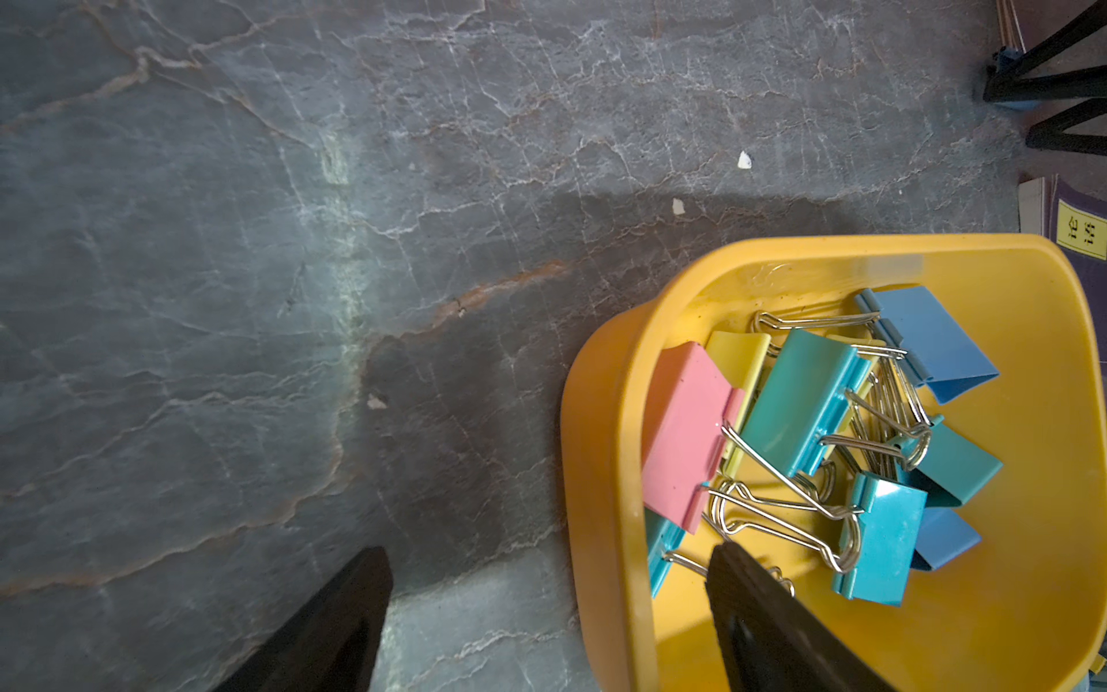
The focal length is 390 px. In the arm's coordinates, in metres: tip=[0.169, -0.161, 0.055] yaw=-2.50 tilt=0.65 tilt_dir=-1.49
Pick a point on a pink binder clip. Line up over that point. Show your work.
Pink binder clip: pixel (693, 399)
Where the gripper would land: (500, 499)
Offset right in the image ≈ 0.058 m
Offset up in the image ≈ 0.034 m
Image right, in the arm's axes = (cos(yaw), sin(yaw)) = (cos(-2.50), sin(-2.50)) = (-0.801, -0.598)
Image up, in the arm's axes = (-sin(yaw), cos(yaw)) = (0.598, -0.801)
Move = offset right × image right + offset up × image up = 0.058 × (-0.801, -0.598) + 0.034 × (0.598, -0.801) = (-0.026, -0.062) m
New position = tip + move = (0.169, -0.161) + (-0.026, -0.062) = (0.143, -0.223) m
Distance to move = √((-0.026)² + (-0.062)²) = 0.067 m
Already lined up (within 0.02 m)? 0.067 ≥ 0.02, so no
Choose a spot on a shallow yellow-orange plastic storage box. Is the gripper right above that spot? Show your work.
Shallow yellow-orange plastic storage box: pixel (997, 623)
Where the gripper would land: (500, 499)
Offset right in the image ≈ 0.213 m
Offset up in the image ≈ -0.062 m
Image right, in the arm's axes = (cos(yaw), sin(yaw)) = (cos(-2.50), sin(-2.50)) = (-0.801, -0.598)
Image up, in the arm's axes = (-sin(yaw), cos(yaw)) = (0.598, -0.801)
Move = offset right × image right + offset up × image up = 0.213 × (-0.801, -0.598) + (-0.062) × (0.598, -0.801) = (-0.208, -0.078) m
New position = tip + move = (0.169, -0.161) + (-0.208, -0.078) = (-0.039, -0.239) m
Distance to move = √((-0.208)² + (-0.078)²) = 0.222 m
Lined up (within 0.02 m)? 0.222 ≥ 0.02, so no
